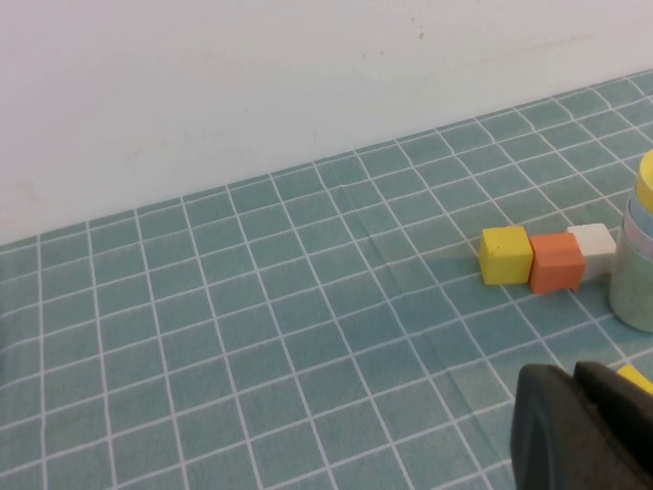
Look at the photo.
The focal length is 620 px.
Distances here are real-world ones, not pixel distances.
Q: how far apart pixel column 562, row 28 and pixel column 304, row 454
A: 20.9in
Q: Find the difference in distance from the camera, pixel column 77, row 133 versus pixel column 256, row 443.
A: 4.9in
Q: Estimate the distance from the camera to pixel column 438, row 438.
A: 17.4in
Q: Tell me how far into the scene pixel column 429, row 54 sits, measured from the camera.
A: 25.5in
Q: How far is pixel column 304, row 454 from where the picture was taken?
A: 17.3in
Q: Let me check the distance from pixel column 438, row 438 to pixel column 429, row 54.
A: 15.6in
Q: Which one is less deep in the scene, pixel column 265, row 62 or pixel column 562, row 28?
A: pixel column 265, row 62
